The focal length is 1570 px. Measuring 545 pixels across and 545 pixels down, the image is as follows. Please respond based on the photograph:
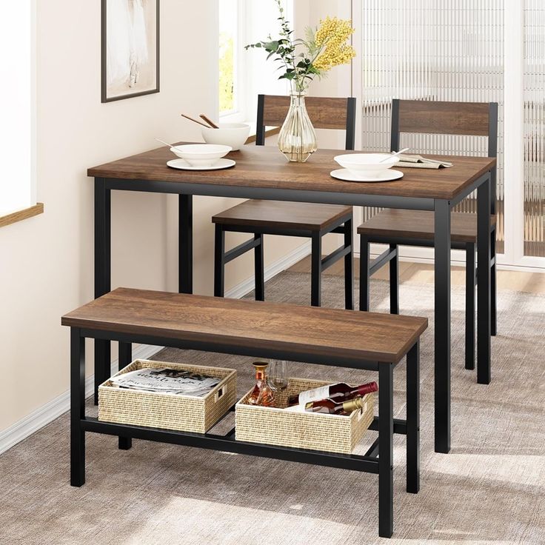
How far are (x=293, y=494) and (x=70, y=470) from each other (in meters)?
0.65

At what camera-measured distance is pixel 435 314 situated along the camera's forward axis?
4.77 metres

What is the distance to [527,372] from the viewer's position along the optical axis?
592 cm

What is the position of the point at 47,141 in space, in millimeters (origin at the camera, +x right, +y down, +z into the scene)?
(-714, -414, 4972)

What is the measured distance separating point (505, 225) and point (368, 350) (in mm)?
4582

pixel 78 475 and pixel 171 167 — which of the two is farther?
pixel 171 167

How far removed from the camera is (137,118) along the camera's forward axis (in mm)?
5882

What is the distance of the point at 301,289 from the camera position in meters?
7.78

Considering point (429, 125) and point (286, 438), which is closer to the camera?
point (286, 438)

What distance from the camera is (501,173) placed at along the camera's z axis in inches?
326

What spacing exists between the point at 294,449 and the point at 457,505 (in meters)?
0.49

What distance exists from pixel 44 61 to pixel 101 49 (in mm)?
541

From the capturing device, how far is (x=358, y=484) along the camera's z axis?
4.45 m

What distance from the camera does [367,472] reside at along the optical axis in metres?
4.36

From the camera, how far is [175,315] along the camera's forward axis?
172 inches

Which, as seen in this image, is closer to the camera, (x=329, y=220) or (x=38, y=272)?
(x=38, y=272)

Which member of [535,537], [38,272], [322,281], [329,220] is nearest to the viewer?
[535,537]

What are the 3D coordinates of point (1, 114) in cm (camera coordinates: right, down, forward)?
(-82, -48, 478)

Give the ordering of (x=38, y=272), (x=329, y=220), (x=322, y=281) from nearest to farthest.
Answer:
(x=38, y=272), (x=329, y=220), (x=322, y=281)

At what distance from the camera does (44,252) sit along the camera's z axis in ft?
16.5

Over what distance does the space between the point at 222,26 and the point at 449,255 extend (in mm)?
3219

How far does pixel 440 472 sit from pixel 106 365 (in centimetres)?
132

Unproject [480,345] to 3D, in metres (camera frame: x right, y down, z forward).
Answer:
(0.75, 0.26, 5.67)
